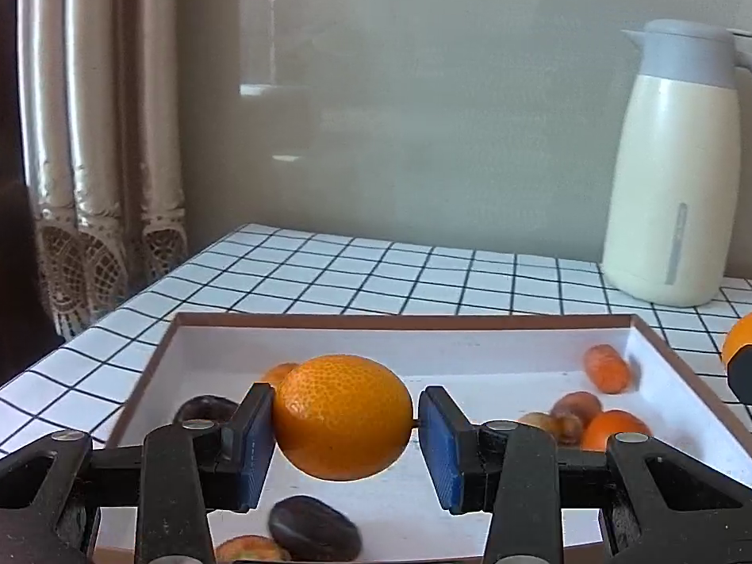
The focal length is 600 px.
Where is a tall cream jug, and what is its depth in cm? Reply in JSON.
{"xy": [673, 201], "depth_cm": 48.6}
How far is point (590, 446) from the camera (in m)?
0.292
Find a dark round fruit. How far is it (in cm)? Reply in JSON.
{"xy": [312, 530], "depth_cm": 23.4}
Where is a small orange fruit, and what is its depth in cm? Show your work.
Pixel: (343, 412)
Edges: (342, 354), (342, 480)
Size in pixels = 480 - 354 = 126 px
Physical size ≈ 3.0 cm
Depth = focal length · physical size / size in pixels = 600 · 3.0 / 126 = 14.3 cm
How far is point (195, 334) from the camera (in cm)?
39.3
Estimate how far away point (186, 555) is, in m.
0.064
